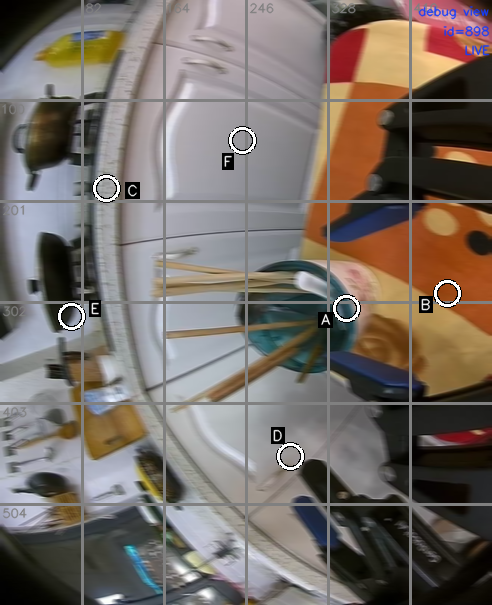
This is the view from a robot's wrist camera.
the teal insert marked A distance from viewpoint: 7.8 inches
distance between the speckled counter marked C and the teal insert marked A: 16.4 inches
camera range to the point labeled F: 18.4 inches
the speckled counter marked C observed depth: 11.7 inches
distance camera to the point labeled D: 20.5 inches
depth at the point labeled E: 21.3 inches
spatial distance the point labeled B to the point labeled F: 20.8 inches
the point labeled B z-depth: 8.5 inches
